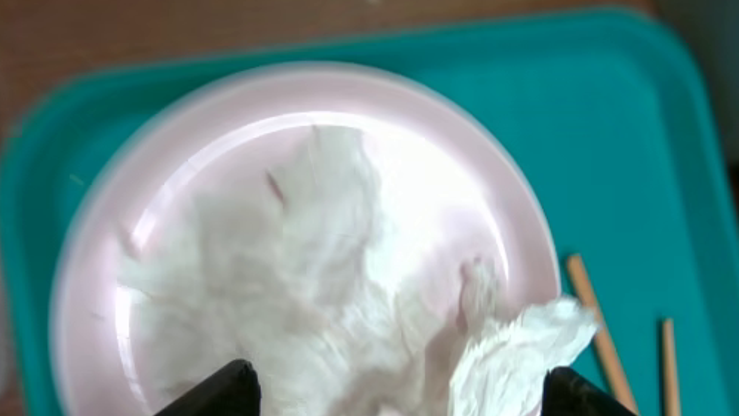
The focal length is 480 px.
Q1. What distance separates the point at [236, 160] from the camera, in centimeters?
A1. 19.1 cm.

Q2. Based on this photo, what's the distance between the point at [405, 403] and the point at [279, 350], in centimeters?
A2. 5.5 cm.

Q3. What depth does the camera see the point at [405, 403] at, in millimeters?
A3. 193 mm.

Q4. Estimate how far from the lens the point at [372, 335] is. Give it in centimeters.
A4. 19.8 cm.

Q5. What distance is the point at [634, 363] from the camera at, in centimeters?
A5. 22.0 cm.

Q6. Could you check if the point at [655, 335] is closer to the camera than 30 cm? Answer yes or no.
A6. Yes.

